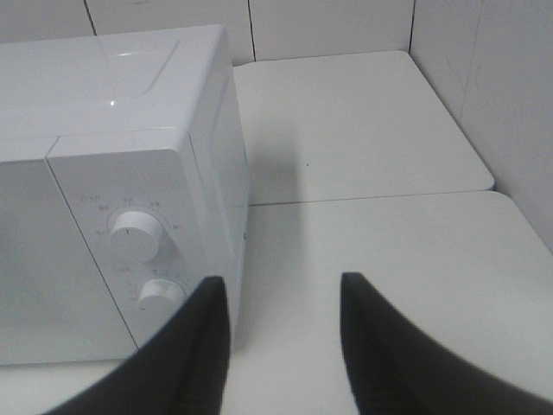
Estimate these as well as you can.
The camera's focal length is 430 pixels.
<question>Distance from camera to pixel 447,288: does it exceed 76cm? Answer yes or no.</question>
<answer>no</answer>
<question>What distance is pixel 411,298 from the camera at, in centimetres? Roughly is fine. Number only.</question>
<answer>47</answer>
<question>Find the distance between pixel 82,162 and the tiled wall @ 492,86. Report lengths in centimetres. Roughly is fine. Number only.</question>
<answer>54</answer>
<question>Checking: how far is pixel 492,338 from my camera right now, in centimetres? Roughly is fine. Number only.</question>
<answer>42</answer>
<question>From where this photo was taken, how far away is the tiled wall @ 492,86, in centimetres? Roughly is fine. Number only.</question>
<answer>60</answer>
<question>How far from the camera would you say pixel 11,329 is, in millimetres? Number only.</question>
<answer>399</answer>
